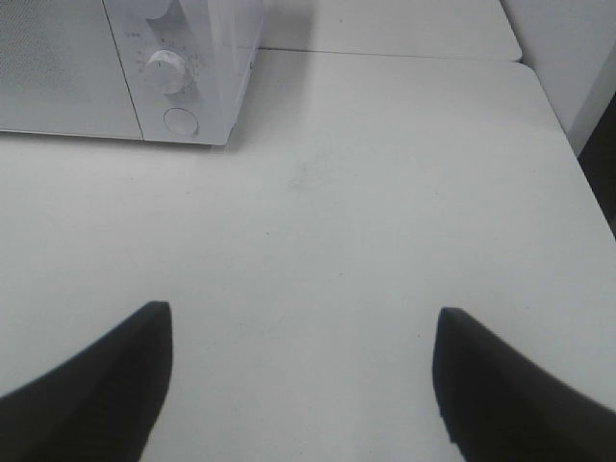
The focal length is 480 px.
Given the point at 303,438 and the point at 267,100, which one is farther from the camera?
the point at 267,100

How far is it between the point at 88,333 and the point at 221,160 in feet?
0.74

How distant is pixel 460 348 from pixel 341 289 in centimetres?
31.1

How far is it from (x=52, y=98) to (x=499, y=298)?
473mm

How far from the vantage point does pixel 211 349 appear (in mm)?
382

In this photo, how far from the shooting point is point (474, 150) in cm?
54.2

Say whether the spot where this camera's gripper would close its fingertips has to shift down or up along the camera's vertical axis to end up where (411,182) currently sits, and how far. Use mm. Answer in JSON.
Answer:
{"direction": "up", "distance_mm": 65}

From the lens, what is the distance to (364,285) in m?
0.42

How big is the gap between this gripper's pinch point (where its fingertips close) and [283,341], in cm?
27.6

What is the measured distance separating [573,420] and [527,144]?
52.8cm

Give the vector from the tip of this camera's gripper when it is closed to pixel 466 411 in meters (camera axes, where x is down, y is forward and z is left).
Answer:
(0.012, -0.015, -0.034)

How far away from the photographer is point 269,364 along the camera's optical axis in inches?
14.70

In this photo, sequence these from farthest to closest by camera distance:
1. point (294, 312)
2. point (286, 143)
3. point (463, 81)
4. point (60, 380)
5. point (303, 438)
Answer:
point (463, 81)
point (286, 143)
point (294, 312)
point (303, 438)
point (60, 380)

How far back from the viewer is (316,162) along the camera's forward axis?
0.53 m

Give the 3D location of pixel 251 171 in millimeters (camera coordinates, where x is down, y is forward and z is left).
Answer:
(-46, 521, 61)

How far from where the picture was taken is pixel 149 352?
0.315 feet

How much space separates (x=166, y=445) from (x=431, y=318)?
222 mm

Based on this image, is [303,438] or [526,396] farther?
[303,438]

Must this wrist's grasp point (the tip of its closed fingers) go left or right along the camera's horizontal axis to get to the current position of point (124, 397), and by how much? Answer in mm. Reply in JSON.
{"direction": "left", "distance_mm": 32}

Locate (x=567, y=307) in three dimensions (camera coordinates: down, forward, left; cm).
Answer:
(7.8, 40.6, -21.6)

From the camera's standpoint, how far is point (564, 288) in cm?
41.9

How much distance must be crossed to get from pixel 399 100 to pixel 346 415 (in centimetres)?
39.8

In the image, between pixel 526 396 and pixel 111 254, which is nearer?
pixel 526 396

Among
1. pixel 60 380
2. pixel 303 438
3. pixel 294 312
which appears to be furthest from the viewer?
pixel 294 312

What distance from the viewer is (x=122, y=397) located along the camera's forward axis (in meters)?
0.08

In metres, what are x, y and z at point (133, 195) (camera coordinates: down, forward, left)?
(-0.019, 0.496, 0.180)

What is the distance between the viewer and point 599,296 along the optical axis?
41.3 cm
